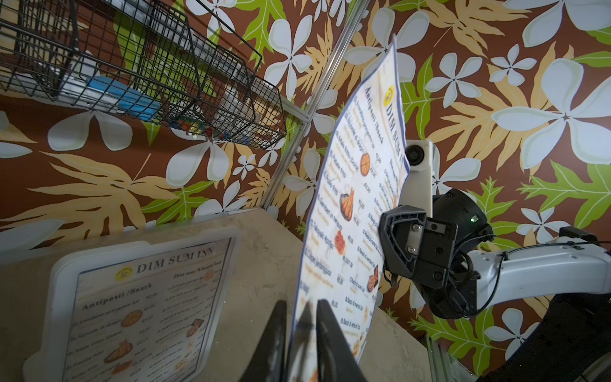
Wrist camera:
<question>In a depth map coloured red for near and blue for far, would the held menu near (350,211) be bluer than the framed menus near (148,304)?</question>
<answer>no</answer>
<question>Want the framed menus near (148,304) closer to the image centre? Push it from which side, left or right?</question>
<answer>left</answer>
<question>Subtracting the camera distance of the held menu near (350,211) from that of the framed menus near (148,304), is the result positive or negative?</question>
<answer>positive</answer>
<question>Which gripper side, left or right, should face the framed menus near (148,304) for a sideways push, as the camera sees it?</question>
<answer>left</answer>
